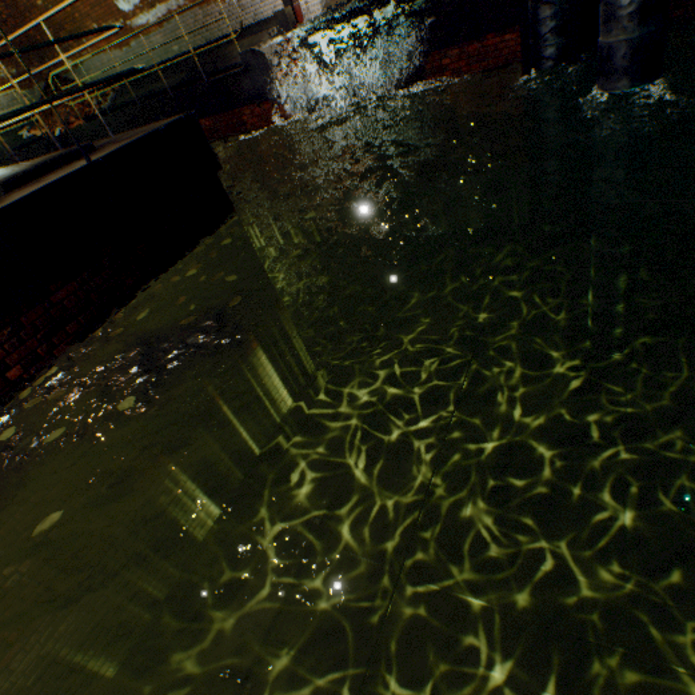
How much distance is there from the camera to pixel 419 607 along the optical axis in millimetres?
5080

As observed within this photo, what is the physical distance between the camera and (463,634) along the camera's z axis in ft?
15.5

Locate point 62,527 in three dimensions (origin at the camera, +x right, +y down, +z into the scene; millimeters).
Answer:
(-2763, 1750, 4236)

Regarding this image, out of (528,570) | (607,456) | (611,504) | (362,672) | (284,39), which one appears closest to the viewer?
(362,672)

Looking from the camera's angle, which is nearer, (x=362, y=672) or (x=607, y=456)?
(x=362, y=672)

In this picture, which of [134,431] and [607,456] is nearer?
[134,431]

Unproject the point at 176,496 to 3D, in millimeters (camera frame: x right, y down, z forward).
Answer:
(-2101, 1849, 5341)

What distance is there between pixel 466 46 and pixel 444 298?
15.1 feet

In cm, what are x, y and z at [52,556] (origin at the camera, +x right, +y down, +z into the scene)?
(-282, 201, 418)

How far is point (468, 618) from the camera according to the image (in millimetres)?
4824

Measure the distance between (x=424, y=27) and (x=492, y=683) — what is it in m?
9.68

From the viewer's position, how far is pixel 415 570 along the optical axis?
5420 mm

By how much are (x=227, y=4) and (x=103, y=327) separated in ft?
34.9

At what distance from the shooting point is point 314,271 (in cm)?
1176

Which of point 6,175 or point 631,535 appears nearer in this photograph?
point 6,175

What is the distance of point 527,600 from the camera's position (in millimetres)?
4758

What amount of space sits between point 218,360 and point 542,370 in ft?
17.7

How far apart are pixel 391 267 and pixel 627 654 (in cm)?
836

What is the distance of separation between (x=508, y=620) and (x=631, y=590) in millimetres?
1390

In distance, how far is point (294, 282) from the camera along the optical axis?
1184 centimetres

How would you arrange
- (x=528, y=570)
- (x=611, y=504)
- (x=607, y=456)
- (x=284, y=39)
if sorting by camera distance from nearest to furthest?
(x=528, y=570) → (x=611, y=504) → (x=607, y=456) → (x=284, y=39)

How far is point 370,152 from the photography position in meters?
9.81

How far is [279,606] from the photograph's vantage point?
17.3 ft
